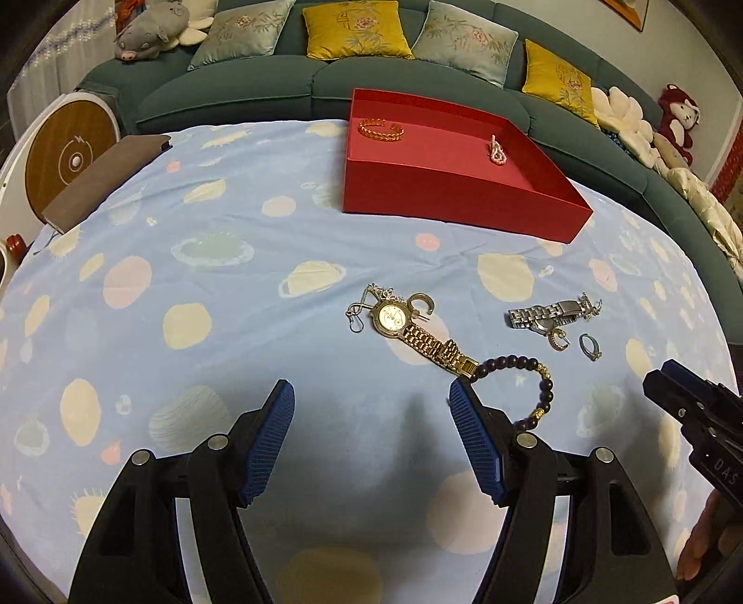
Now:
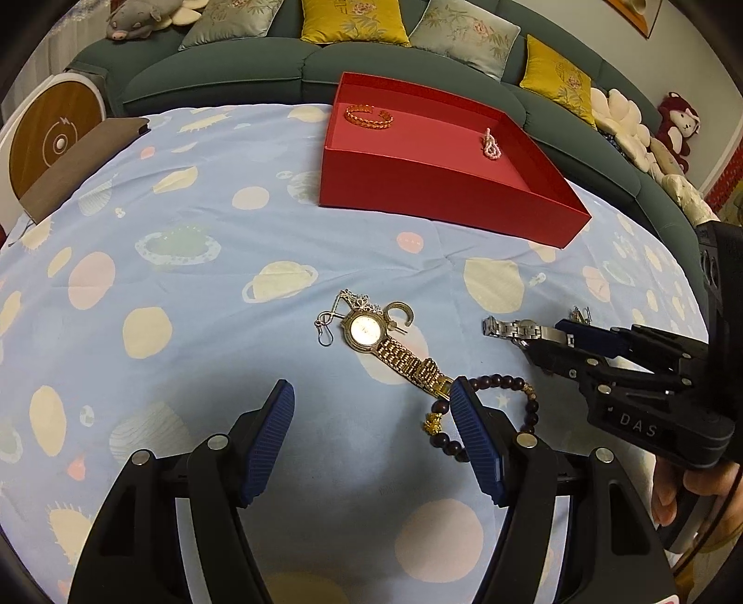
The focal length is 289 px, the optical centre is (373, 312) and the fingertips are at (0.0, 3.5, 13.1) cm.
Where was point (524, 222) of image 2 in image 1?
[531, 220]
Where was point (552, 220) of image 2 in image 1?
[558, 217]
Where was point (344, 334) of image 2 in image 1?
[373, 321]
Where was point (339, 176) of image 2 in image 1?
[360, 184]
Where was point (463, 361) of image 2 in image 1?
[481, 343]
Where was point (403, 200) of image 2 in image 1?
[419, 204]
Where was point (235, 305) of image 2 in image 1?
[271, 300]
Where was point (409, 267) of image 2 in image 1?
[428, 263]
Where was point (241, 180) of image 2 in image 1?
[268, 190]
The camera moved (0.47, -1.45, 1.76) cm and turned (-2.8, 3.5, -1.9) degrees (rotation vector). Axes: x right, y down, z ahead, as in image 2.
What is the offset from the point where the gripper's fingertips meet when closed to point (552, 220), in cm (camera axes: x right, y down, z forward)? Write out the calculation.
Same point in image 1: (558, 217)
Lens distortion: too large to triangulate
Depth ≈ 20.9 cm
Right of the camera ≈ 15.8 cm
Down from the camera ≈ -8.1 cm
Offset = (right, down, depth) - fingertips = (15.8, -8.1, 20.9) - (0.0, 3.5, 13.1) = (15.8, -11.6, 7.8) cm
Between the fingers? no
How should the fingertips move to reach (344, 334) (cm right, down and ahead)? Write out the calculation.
Same point in image 1: (373, 321)
Lens distortion: small
Without the rotation = (373, 321) rotated by (2.8, -3.5, 1.9) degrees = (355, 307)
Disparity in y = 307 - 334 = -27 px
Pixels from centre = 307 - 312 = -5 px
Depth = (focal length × move down - pixels from centre × move ahead) / disparity = (289 × (-1.45) - (-5) × 1.76) / (-27) = (-419.05 - (-8.8)) / (-27) = -410.25 / (-27) = 15.2 cm
Right of the camera = (x - centre x) × depth / focal length = (344 - 373) × 15.2 / 289 = -1.5 cm
Down from the camera = (y - centre y) × depth / focal length = (334 - 312) × 15.2 / 289 = 1.2 cm
Offset = (right, down, depth) - fingertips = (-1.5, 1.2, 15.2) - (0.0, 3.5, 13.1) = (-1.5, -2.3, 2.1) cm
Between the fingers? no
